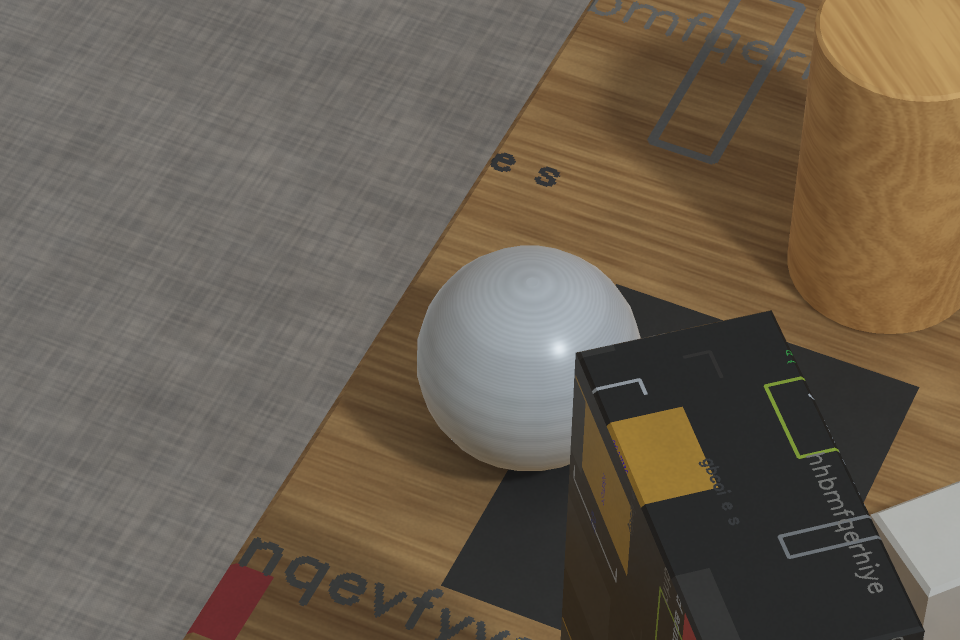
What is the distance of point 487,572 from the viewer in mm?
825

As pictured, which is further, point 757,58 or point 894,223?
point 757,58

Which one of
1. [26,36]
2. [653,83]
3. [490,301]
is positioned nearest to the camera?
[490,301]

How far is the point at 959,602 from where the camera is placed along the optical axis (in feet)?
2.613

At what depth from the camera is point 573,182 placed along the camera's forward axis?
0.915m

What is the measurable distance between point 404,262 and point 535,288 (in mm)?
1105

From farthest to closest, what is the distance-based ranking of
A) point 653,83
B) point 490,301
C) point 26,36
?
point 26,36
point 653,83
point 490,301

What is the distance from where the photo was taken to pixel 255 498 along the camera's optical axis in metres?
1.797

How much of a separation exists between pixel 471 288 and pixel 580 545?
14.4cm

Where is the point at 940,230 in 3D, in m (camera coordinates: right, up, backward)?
(0.118, 0.023, -0.851)

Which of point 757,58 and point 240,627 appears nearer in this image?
point 240,627

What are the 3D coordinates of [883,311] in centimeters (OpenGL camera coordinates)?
(10.6, 0.2, -87.1)

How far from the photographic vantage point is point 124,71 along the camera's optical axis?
2017 mm

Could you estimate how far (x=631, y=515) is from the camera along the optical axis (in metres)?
0.636

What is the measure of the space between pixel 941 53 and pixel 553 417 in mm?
133

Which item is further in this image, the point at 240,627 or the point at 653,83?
the point at 653,83

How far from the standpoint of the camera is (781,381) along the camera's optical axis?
648 millimetres

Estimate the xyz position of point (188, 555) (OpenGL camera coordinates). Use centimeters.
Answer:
(-15.5, -12.6, -177.1)

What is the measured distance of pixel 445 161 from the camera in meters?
1.969

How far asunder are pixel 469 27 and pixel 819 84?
4.013 feet

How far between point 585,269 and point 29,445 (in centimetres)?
103.7

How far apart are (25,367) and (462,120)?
315mm

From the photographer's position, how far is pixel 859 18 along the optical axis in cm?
83.2
